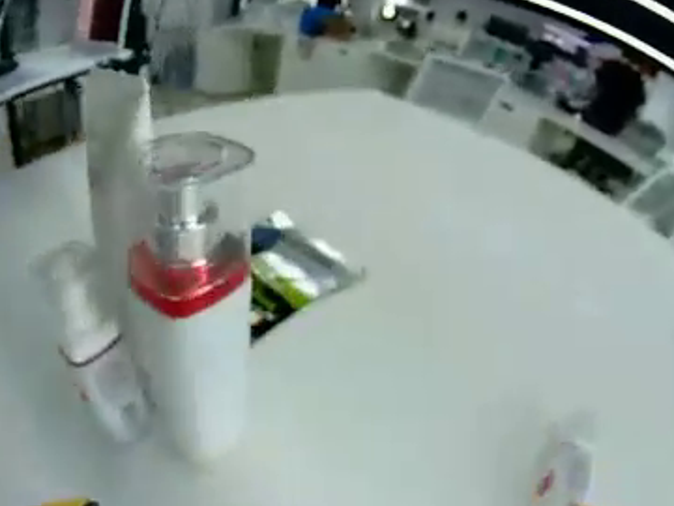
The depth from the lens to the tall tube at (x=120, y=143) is 0.12 metres.
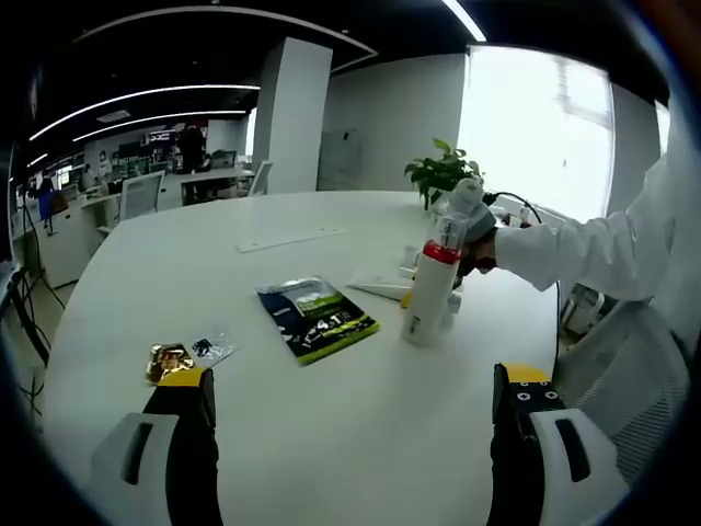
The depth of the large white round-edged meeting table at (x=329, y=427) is 0.17 metres.
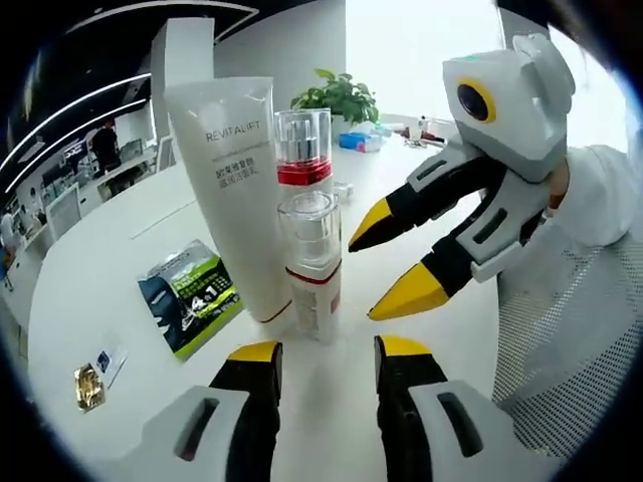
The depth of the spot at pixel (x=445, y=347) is 0.15 metres.
